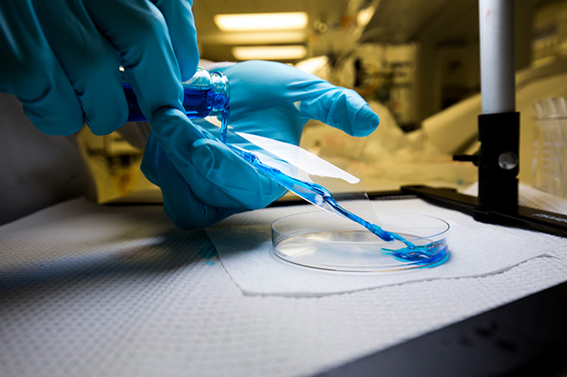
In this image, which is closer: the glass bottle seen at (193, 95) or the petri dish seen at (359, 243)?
petri dish

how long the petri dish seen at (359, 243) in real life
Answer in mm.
85

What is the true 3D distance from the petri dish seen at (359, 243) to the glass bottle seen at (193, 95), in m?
0.116

